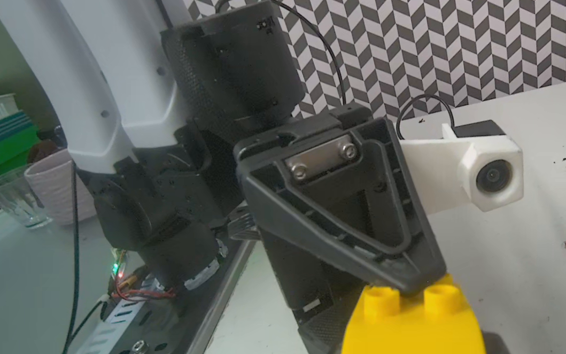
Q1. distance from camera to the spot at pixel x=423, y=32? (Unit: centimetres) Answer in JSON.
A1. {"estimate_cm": 52.8}

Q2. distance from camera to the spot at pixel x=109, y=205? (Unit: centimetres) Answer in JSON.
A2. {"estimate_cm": 35.5}

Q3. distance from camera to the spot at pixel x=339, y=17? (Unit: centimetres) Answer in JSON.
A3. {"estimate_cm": 56.1}

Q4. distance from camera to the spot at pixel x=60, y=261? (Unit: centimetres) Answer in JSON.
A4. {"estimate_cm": 57.3}

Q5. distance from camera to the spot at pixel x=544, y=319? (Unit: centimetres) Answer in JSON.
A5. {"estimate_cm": 21.8}

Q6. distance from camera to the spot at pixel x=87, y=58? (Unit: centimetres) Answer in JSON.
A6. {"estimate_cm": 28.7}

